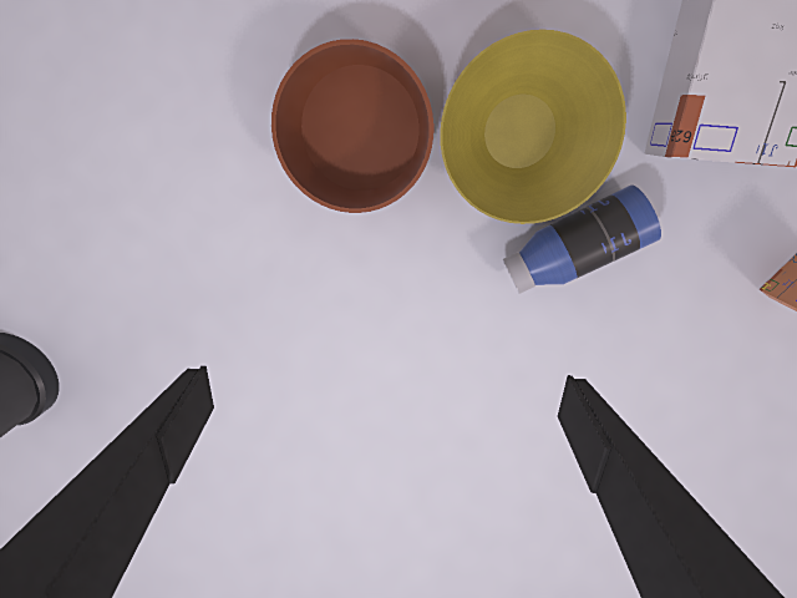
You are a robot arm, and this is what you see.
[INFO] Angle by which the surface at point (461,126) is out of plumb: 39°
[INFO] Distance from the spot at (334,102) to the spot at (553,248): 190 millimetres
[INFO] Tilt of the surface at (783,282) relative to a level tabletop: 90°
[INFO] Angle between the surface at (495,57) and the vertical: 38°
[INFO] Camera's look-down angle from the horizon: 69°
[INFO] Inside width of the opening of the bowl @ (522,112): 115 millimetres
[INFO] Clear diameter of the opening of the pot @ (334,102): 101 millimetres
